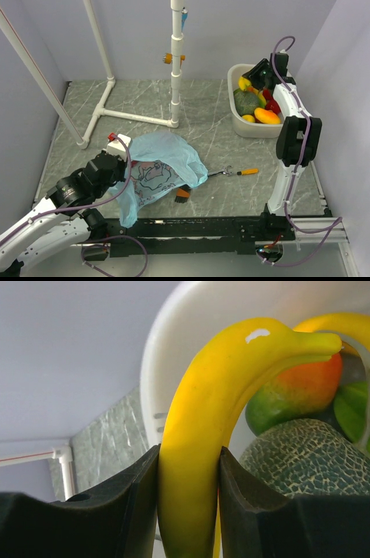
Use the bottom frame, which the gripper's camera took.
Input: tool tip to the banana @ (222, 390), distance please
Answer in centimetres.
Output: approximately 4.4 cm
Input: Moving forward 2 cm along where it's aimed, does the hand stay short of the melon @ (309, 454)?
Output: no
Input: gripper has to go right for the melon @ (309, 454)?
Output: yes
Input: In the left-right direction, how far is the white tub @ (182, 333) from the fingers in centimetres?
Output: left 0.9 cm
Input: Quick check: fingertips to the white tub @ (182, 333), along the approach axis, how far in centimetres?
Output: approximately 9.1 cm
